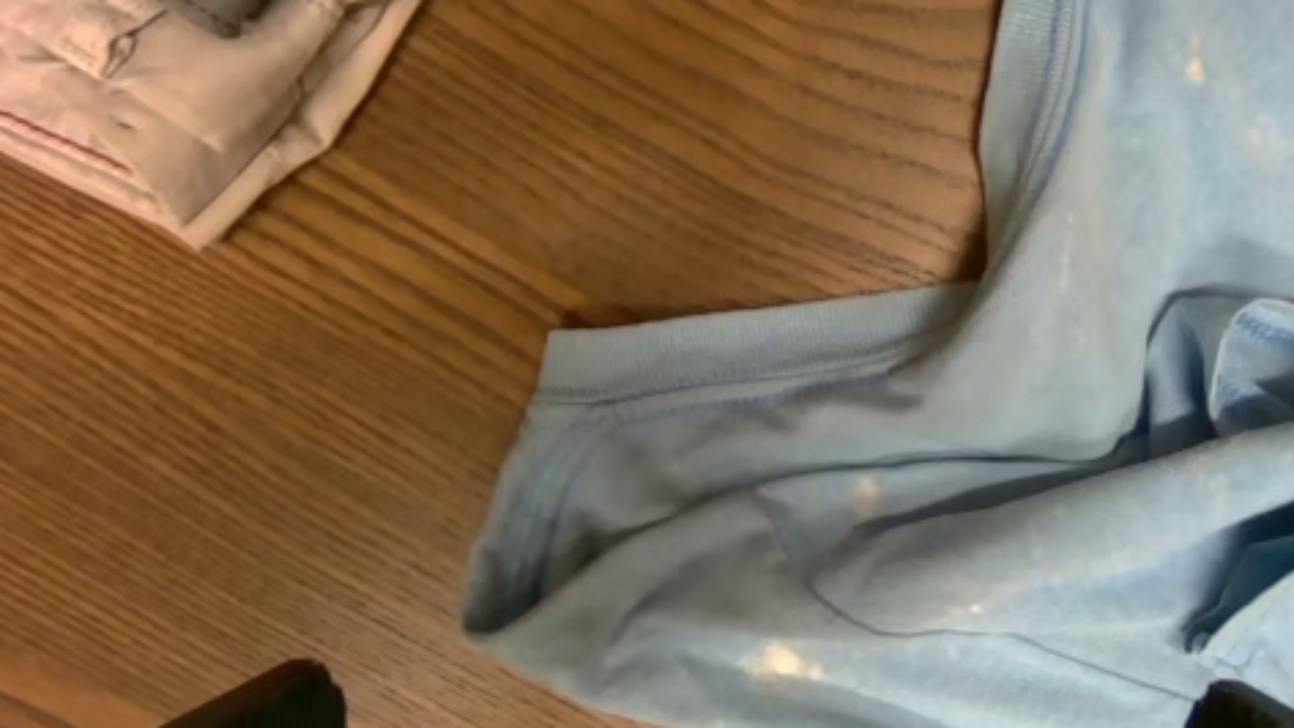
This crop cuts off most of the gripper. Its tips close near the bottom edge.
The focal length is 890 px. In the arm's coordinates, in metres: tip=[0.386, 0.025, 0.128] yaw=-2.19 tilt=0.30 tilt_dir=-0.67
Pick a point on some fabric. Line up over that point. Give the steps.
Fabric: pixel (904, 532)
Going straight down, the gripper lands at: (755, 453)
Offset right in the image ≈ 0.036 m
Offset up in the image ≈ -0.018 m
Image right, in the arm's axes = (cos(yaw), sin(yaw)) = (cos(-2.19), sin(-2.19)) = (-0.580, -0.814)
Image up, in the arm's axes = (-sin(yaw), cos(yaw)) = (0.814, -0.580)
Move = offset right · image right + offset up · image up = 0.036 · (-0.580, -0.814) + (-0.018) · (0.814, -0.580) = (-0.036, -0.019) m
Goal = tip + move = (0.386, 0.025) + (-0.036, -0.019) = (0.350, 0.006) m
Length of the move = √((-0.036)² + (-0.019)²) = 0.041 m
Lined up already (within 0.02 m)? 0.041 ≥ 0.02, so no
